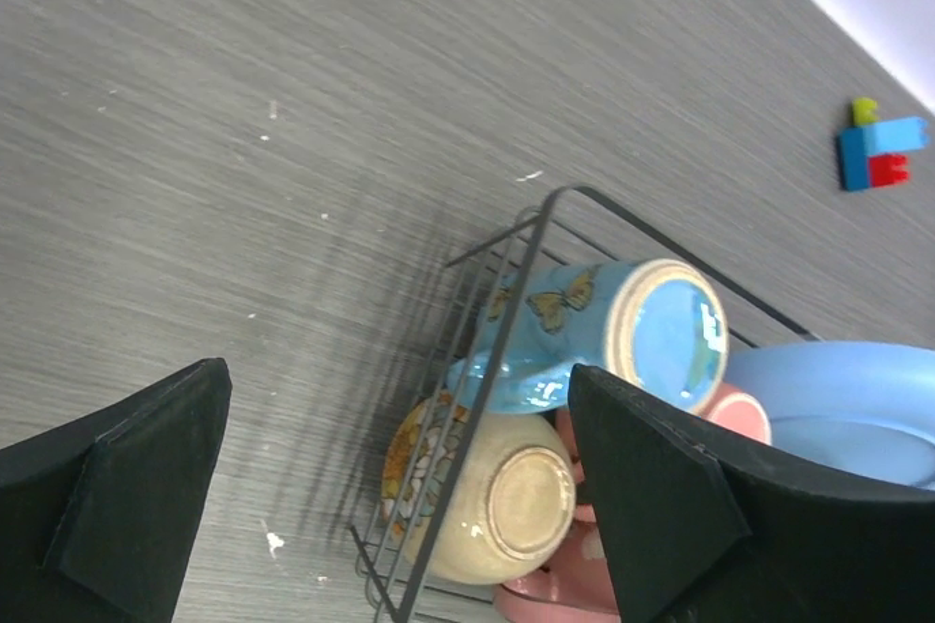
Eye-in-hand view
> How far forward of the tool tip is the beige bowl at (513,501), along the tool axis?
about 3.2 centimeters
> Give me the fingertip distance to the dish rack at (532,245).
about 14.9 centimeters
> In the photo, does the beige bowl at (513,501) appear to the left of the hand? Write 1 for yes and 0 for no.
0
